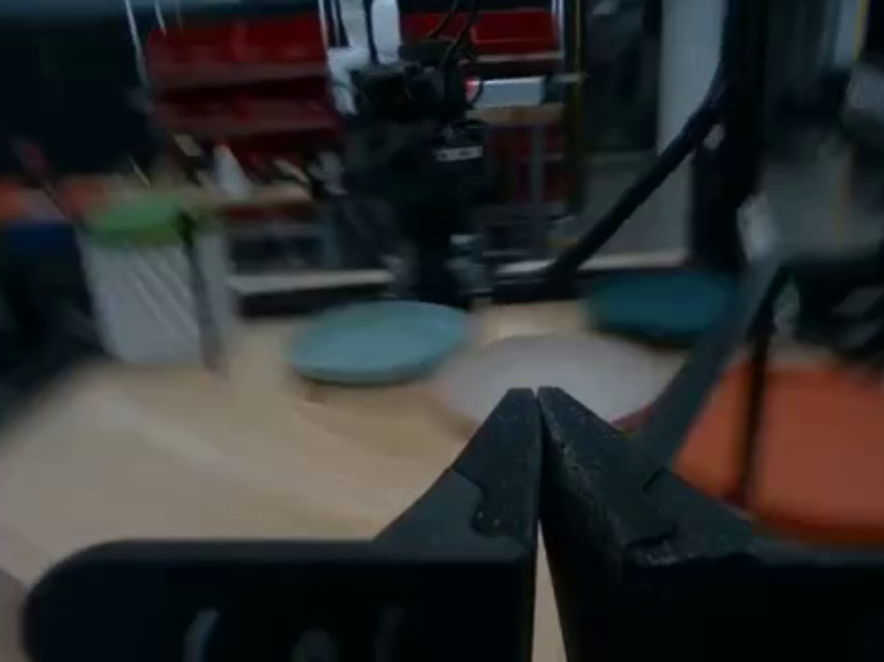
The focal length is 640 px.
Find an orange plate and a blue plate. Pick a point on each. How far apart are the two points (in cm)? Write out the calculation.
Orange plate: at (875, 471), depth ≈ 41.0 cm
Blue plate: at (370, 344), depth ≈ 64.9 cm
Gap in the image plane ≈ 37.5 cm
Depth gap = 64.9 - 41.0 = 23.9 cm
Total distance = √(gap in the image plane² + depth gap²) = √(37.5² + 23.9²) = 44.5 cm
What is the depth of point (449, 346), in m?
0.63
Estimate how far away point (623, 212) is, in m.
0.76
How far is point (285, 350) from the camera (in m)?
0.64
